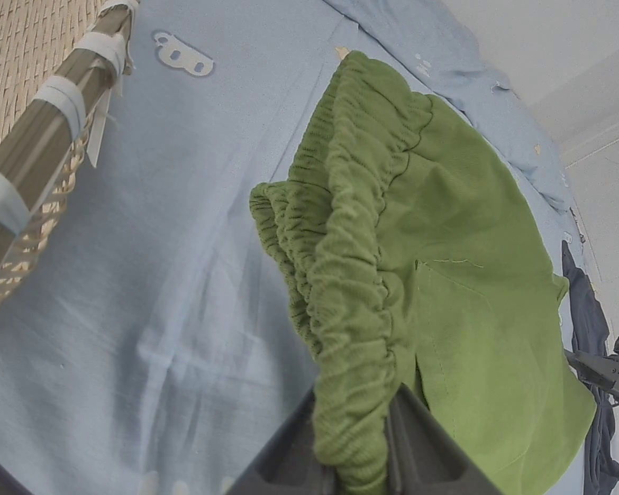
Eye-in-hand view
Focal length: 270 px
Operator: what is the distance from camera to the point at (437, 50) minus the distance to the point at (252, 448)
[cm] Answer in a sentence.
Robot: The point at (437, 50) sits 24.9 cm further back.
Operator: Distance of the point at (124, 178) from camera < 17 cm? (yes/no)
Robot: Yes.
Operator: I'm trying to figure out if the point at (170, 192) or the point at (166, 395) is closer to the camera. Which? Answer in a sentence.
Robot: Pretty sure it's the point at (166, 395).
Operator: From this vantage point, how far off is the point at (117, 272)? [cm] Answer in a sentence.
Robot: The depth is 10.9 cm.
